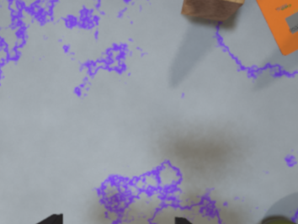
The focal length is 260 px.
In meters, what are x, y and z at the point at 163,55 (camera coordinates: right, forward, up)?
(0.012, 0.221, 0.047)

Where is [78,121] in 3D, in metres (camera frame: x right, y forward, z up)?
(-0.062, 0.224, -0.008)

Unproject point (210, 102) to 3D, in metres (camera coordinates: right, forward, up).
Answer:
(0.050, 0.225, 0.008)

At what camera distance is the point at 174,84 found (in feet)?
0.73

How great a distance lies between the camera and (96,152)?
0.742 ft

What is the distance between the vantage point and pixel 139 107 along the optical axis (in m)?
0.22

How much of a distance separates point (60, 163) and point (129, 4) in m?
0.15

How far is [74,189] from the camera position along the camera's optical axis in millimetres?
229

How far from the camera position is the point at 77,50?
21.9 cm

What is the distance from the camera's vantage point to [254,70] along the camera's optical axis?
0.22 meters

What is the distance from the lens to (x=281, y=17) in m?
0.22

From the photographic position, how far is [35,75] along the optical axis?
0.723 ft

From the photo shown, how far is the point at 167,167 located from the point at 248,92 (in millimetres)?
91

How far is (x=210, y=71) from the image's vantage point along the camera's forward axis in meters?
0.22
